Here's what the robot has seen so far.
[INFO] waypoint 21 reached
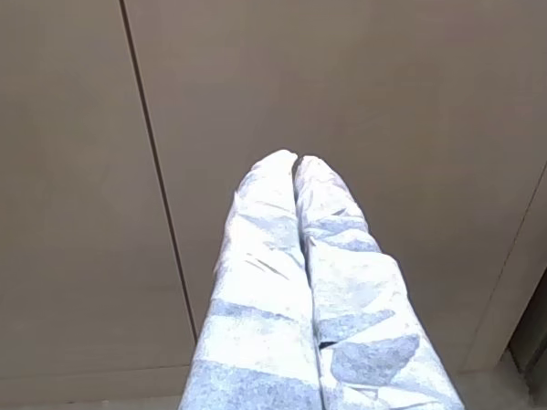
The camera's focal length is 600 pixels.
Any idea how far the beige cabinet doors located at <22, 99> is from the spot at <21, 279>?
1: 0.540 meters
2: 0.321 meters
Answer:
2: 0.321 meters
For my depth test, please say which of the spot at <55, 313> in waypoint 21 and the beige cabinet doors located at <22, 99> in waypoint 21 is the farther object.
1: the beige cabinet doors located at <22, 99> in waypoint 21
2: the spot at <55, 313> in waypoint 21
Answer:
2: the spot at <55, 313> in waypoint 21
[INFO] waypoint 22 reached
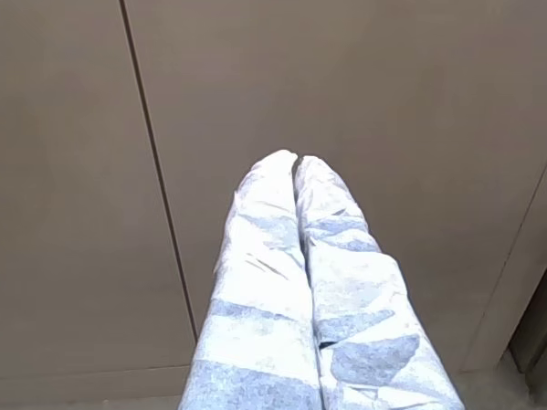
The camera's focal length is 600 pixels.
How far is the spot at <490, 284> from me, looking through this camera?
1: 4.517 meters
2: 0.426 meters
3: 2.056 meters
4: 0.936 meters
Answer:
4: 0.936 meters
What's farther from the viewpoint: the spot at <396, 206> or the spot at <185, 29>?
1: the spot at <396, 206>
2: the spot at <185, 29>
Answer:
1: the spot at <396, 206>
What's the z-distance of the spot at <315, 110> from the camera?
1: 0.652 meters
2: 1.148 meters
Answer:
1: 0.652 meters
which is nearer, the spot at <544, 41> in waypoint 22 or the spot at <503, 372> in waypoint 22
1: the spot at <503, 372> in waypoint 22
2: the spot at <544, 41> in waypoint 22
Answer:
2: the spot at <544, 41> in waypoint 22
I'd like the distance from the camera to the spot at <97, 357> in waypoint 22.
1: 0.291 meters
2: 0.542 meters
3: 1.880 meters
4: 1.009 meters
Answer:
4: 1.009 meters
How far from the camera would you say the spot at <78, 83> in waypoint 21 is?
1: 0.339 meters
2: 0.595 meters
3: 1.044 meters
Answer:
2: 0.595 meters
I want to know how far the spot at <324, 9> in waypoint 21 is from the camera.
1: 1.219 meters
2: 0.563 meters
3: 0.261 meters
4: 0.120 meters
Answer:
2: 0.563 meters
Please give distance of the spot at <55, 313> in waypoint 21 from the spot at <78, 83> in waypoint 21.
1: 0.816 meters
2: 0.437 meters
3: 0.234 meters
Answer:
2: 0.437 meters
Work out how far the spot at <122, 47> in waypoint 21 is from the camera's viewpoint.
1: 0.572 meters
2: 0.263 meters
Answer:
1: 0.572 meters
